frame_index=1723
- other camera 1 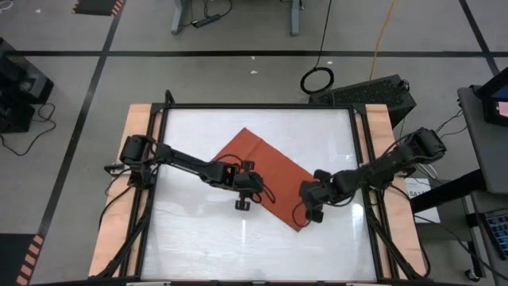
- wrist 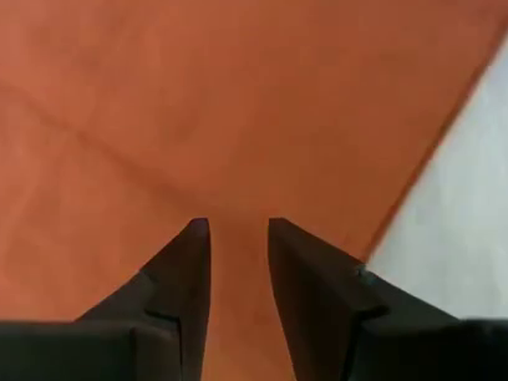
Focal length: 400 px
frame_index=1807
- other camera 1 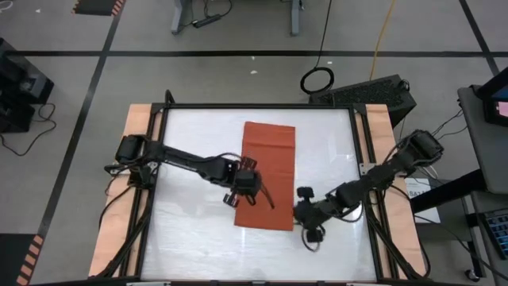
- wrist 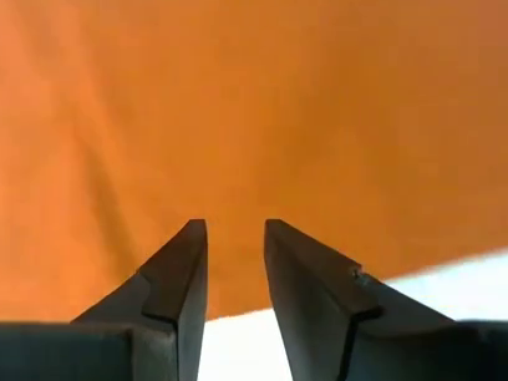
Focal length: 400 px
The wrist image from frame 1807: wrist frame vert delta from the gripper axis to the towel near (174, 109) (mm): up: 21
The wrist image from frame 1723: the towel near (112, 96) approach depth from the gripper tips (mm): 62
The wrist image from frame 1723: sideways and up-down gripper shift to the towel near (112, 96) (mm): left: 45, then up: 30
